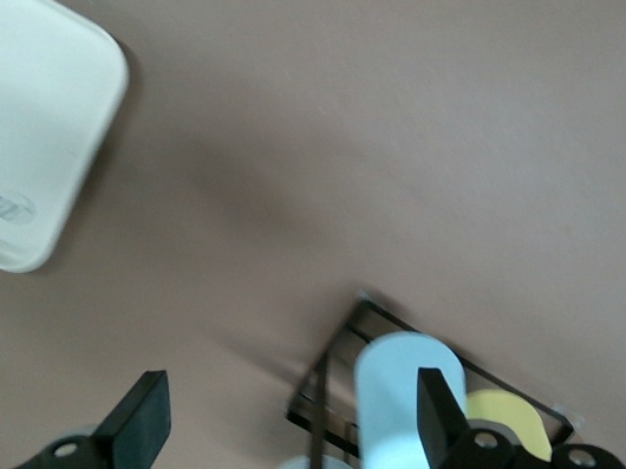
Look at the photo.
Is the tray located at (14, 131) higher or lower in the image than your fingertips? The tray located at (14, 131) is higher in the image.
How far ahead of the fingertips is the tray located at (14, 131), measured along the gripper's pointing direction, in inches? The tray located at (14, 131): 8.6 inches.
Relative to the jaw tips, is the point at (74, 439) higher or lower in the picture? In the picture, the point at (74, 439) appears lower than the jaw tips.
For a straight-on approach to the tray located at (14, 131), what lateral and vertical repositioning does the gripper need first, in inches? Adjust 9.6 inches left and 4.2 inches up.
